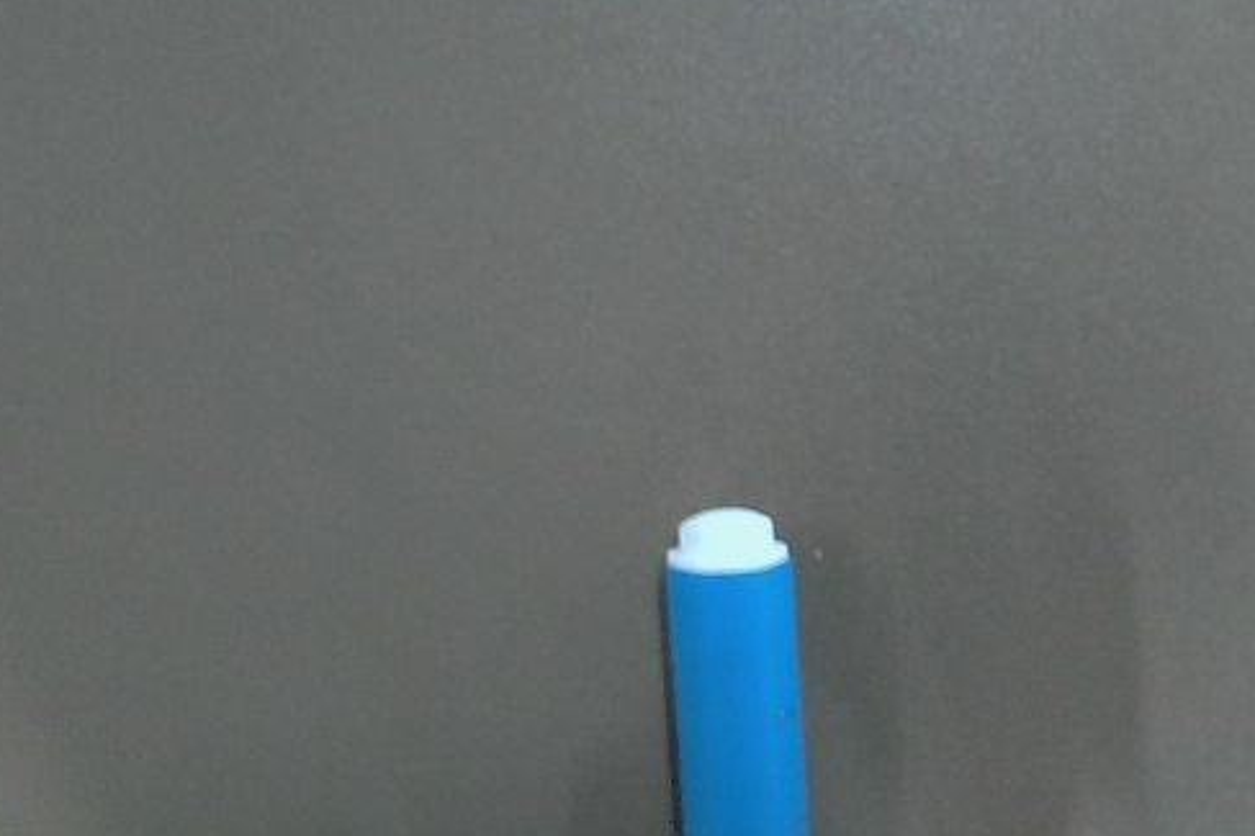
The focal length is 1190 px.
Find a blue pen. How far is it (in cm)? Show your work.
Position in the image: (729, 577)
Edge pixels: (674, 721), (799, 713)
Apparent size = sqrt((799 - 674)^2 + (721 - 713)^2) = 125 px
True size ≈ 1.5 cm
Distance = focal length * true size / apparent size = 1190 * 1.5 / 125 = 14.3 cm
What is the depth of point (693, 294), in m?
0.16
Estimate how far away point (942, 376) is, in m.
0.15
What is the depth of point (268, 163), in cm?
15.8
